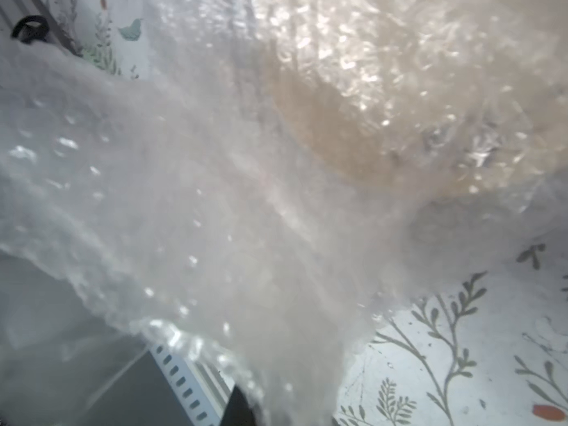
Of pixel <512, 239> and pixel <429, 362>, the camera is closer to pixel <512, 239>.
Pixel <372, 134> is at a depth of 0.13 m.
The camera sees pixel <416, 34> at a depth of 0.11 m.
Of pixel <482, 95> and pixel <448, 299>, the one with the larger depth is pixel <448, 299>.
